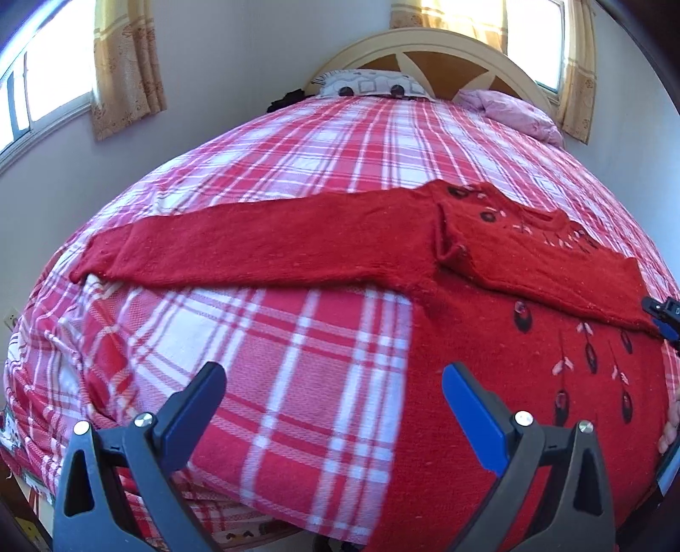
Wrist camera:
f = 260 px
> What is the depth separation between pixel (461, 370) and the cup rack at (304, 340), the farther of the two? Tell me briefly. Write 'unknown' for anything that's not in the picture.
unknown
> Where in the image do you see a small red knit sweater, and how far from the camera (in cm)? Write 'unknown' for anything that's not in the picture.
(531, 353), 14.4 centimetres
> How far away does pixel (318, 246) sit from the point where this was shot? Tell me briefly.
Depth: 22.2 centimetres.
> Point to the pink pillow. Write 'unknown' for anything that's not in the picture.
(514, 113)
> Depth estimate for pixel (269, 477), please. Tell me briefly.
Pixel (269, 477) sits about 11.0 centimetres away.
